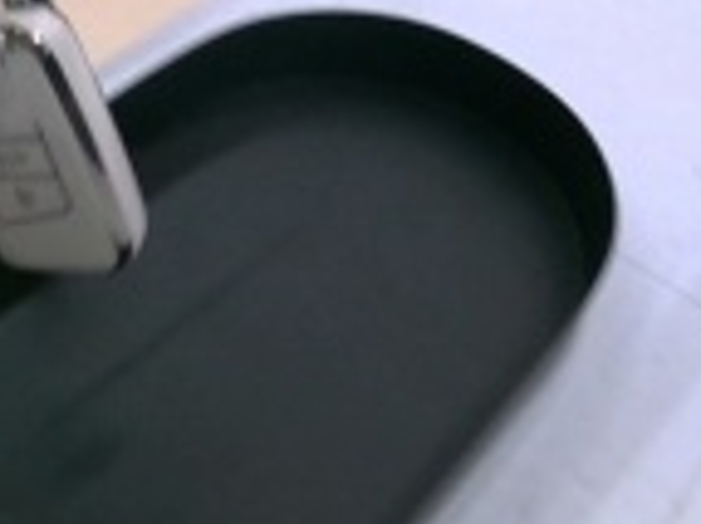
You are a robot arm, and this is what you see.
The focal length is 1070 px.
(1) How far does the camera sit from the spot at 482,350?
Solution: 32.2 cm
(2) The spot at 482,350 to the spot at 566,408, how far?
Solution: 2.9 cm
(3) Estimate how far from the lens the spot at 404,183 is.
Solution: 36.1 cm
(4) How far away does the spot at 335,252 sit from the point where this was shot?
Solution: 33.8 cm
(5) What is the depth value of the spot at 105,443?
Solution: 28.4 cm
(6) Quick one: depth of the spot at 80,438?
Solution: 28.3 cm
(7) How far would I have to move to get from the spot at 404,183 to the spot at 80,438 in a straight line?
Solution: 14.0 cm
